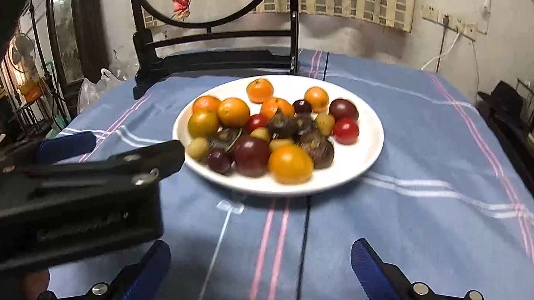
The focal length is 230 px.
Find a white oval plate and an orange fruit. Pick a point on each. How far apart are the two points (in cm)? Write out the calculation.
White oval plate: at (355, 159), depth ≈ 23.5 cm
Orange fruit: at (232, 111), depth ≈ 23.3 cm
Offset in the image plane ≈ 14.3 cm
Depth offset = 23.5 − 23.3 = 0.2 cm
Straight-line distance = √(offset in the image plane² + depth offset²) = √(14.3² + 0.2²) = 14.3 cm
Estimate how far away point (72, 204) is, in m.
0.047
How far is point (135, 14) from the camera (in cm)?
34.5
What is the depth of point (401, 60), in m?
0.835
